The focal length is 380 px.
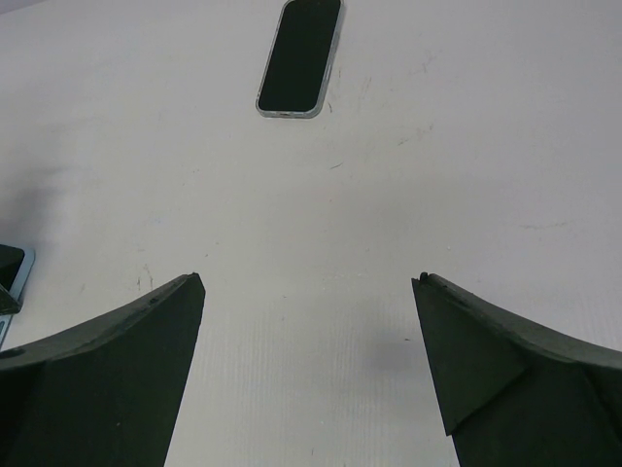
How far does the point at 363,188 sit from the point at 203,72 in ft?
0.867

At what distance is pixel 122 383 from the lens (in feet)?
0.282

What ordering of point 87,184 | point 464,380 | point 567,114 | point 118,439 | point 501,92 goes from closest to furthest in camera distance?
1. point 118,439
2. point 464,380
3. point 567,114
4. point 501,92
5. point 87,184

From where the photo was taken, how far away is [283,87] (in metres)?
0.412

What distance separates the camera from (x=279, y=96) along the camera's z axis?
410 mm

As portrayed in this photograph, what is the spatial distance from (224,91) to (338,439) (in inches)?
15.08

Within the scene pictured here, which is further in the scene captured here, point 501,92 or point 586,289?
point 501,92

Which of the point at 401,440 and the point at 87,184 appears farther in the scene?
the point at 87,184

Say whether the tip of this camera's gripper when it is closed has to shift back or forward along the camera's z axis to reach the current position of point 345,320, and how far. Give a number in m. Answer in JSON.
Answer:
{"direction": "forward", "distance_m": 0.178}

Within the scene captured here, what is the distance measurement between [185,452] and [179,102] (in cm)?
38.3

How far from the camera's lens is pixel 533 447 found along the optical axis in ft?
0.244

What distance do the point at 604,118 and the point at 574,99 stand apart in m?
0.028

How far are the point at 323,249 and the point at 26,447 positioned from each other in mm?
298

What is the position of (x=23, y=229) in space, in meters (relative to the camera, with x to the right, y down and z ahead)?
(-0.373, -0.009, 0.484)

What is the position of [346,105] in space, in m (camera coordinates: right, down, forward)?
(0.035, -0.135, 0.389)

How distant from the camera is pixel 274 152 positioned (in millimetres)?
399

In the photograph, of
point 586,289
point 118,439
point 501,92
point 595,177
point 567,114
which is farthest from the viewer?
point 501,92

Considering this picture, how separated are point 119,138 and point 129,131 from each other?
0.055ft

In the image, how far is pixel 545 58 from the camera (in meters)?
0.341

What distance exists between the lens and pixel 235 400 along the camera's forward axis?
0.337 meters

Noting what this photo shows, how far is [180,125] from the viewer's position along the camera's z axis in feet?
1.480

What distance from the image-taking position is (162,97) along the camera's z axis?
1.554 ft

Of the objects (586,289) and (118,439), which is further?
(586,289)

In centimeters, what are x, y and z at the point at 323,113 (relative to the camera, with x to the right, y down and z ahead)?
(1.1, -12.8, 39.5)

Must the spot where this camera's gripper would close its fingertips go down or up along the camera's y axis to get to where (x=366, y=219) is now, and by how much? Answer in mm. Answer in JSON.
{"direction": "up", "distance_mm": 33}

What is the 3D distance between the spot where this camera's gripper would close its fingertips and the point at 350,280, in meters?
0.191

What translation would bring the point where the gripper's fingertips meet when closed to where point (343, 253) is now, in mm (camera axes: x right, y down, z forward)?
(30, -2, 196)
